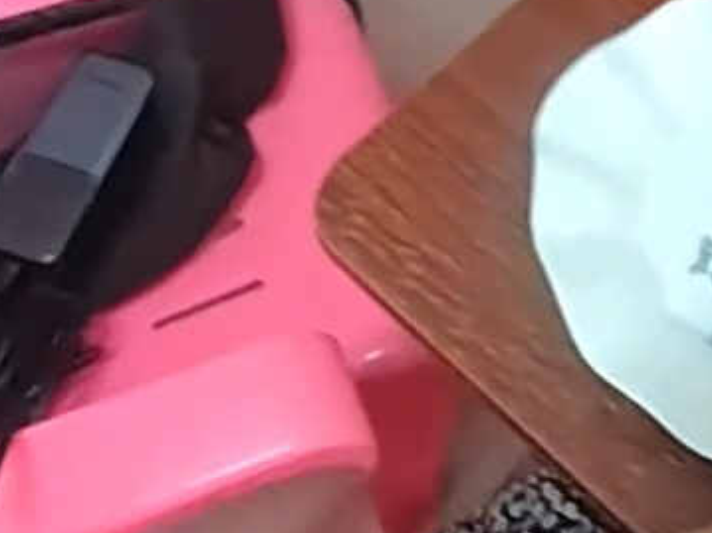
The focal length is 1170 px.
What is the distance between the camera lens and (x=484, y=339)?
42.8 cm

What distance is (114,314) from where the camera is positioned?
66.0cm

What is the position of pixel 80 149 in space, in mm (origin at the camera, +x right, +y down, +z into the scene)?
(-153, -67, 667)

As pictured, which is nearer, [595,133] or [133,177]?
[595,133]

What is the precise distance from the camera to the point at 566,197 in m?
0.423

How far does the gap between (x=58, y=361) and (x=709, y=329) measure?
0.369 meters

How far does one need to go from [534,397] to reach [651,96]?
12.3cm

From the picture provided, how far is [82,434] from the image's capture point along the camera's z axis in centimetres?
46.0

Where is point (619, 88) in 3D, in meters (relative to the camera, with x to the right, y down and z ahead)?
(0.101, -0.068, 0.437)

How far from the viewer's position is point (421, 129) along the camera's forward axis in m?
0.453

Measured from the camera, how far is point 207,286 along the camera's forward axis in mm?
673

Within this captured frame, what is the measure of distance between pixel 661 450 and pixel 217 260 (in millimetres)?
332

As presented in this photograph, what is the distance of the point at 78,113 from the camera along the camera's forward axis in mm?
673

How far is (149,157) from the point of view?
667 millimetres

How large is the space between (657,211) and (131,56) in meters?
0.368

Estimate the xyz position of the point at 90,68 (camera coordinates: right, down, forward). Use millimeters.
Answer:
(-152, -115, 681)

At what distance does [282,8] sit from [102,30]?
0.107 m

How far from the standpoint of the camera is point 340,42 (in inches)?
28.66

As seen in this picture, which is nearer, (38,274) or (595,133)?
(595,133)

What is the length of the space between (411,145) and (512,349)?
88mm
